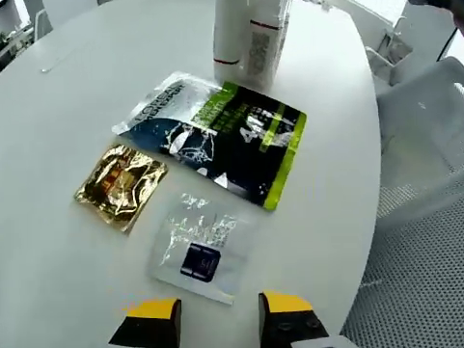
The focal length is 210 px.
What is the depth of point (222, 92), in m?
0.191
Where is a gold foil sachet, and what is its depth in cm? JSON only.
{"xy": [119, 178], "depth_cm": 15.5}
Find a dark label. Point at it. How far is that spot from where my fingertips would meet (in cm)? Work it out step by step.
Where the fingertips would meet: pixel (205, 281), depth: about 12.4 cm
Dark label: pixel (198, 251), depth: about 13.5 cm
Forward = object depth - fingertip depth = 13.5 - 12.4 = 1.1 cm
Right of the fingertips: about -0.5 cm
Down from the fingertips: about -1.8 cm
Straight-line distance = sqrt(forward^2 + right^2 + down^2) = sqrt(1.1^2 + (-0.5)^2 + (-1.8)^2) = 2.2 cm
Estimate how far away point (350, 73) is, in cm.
24.3
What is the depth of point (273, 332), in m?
0.066
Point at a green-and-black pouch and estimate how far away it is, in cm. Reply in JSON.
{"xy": [219, 140], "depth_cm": 16.7}
